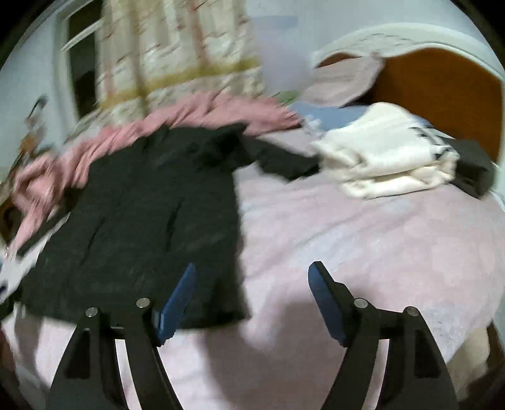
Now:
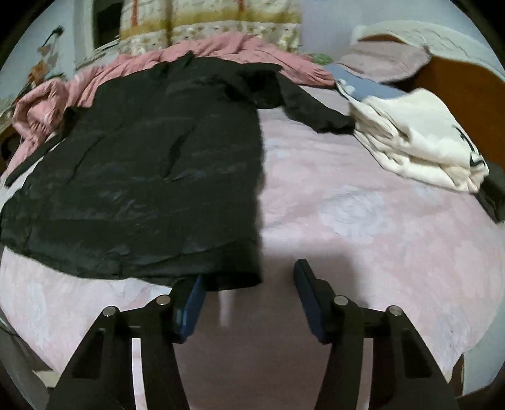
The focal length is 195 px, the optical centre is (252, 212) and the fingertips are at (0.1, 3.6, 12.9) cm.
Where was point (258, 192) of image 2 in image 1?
[238, 253]
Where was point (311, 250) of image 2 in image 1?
[283, 290]
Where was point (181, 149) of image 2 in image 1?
[175, 225]
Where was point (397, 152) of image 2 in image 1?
[360, 178]
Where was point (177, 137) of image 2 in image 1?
[170, 214]
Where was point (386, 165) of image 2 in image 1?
[352, 193]
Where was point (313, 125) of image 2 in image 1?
[284, 174]
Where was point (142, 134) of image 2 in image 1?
[139, 212]
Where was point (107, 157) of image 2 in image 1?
[113, 237]
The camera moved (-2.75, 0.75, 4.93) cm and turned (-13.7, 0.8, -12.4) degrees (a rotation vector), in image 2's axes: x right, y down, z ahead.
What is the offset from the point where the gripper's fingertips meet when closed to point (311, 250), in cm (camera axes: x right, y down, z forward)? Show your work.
In image 1: (283, 290)
Lens distortion: small
Without the rotation = (283, 290) rotated by (13.7, -0.8, 12.4) degrees = (267, 244)
Shift in x = 267 - 311 = -44 px
Pixels from centre = 267 - 252 = 15 px
Depth = (focal length * move right - pixels from centre * move ahead) / shift = (195 * (-2.75) - 15 * 4.93) / (-44) = (-536.25 - 73.95) / (-44) = -610.2 / (-44) = 13.9 cm
Right of the camera ≈ 4.5 cm
Down from the camera ≈ 2.8 cm
Offset = (right, down, depth) - fingertips = (4.5, 2.8, 13.9) - (0.1, 3.6, 12.9) = (4.4, -0.8, 1.0) cm
If I closed now, would that point be between the fingertips? maybe
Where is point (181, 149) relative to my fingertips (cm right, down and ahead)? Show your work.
In image 1: (175, 225)
Lens distortion: too large to triangulate
Depth by eye ≈ 21.5 cm
Right of the camera ≈ -8.6 cm
Down from the camera ≈ -7.6 cm
Offset = (right, down, depth) - fingertips = (-8.6, -7.6, 21.5) - (0.1, 3.6, 12.9) = (-8.7, -11.2, 8.6) cm
If I closed now, would that point be between the fingertips? no
